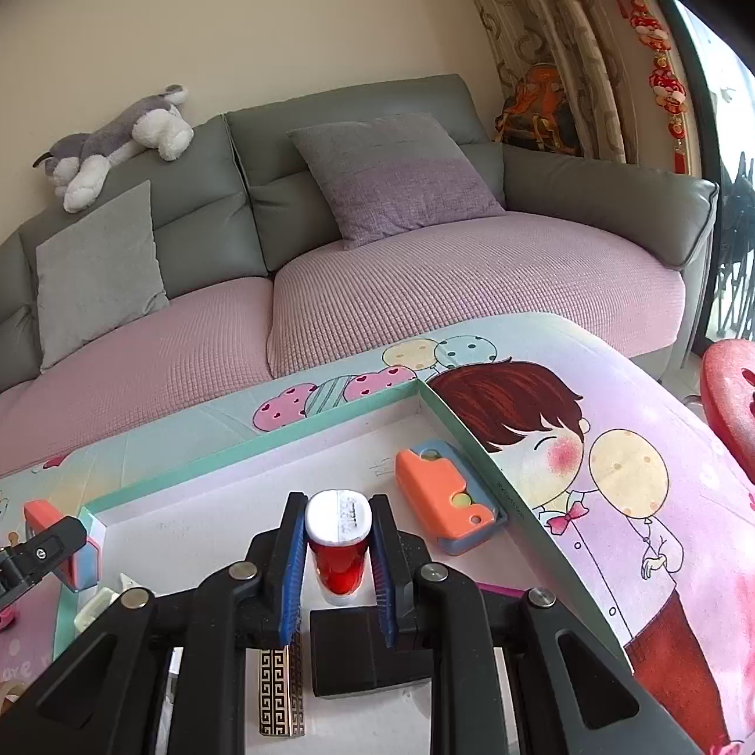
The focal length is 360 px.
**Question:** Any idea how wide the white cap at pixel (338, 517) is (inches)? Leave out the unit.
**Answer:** 0.8

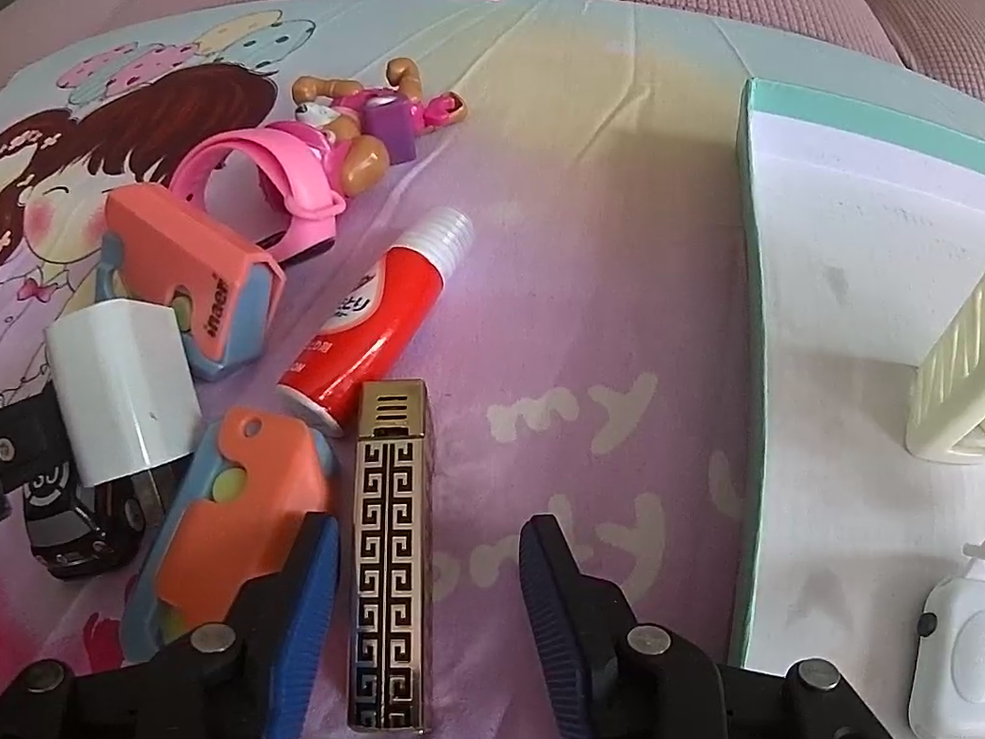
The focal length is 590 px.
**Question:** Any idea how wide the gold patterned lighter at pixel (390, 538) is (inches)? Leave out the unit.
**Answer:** 0.6

